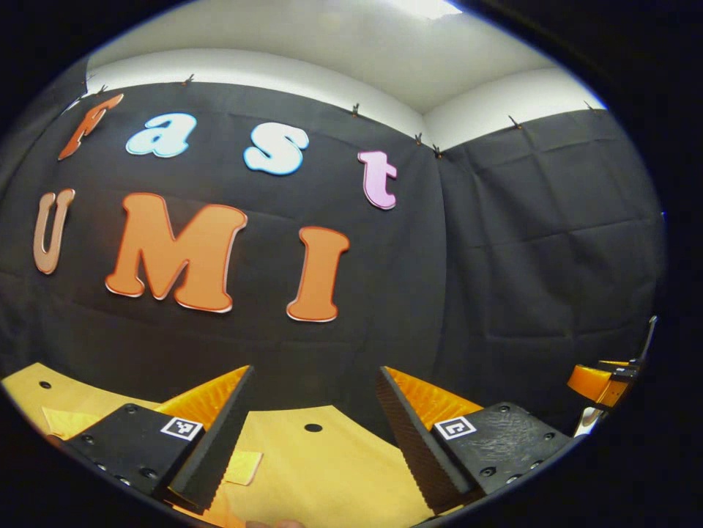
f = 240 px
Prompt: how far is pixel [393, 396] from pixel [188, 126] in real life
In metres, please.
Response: The direct distance between pixel [188, 126] and pixel [393, 396] works out to 0.959 metres.

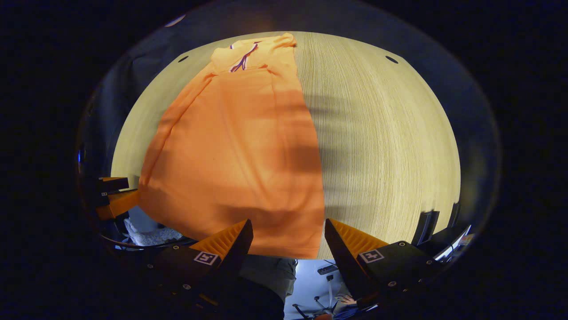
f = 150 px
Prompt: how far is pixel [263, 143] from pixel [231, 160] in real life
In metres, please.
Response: The direct distance between pixel [231, 160] and pixel [263, 143] works out to 0.046 metres.

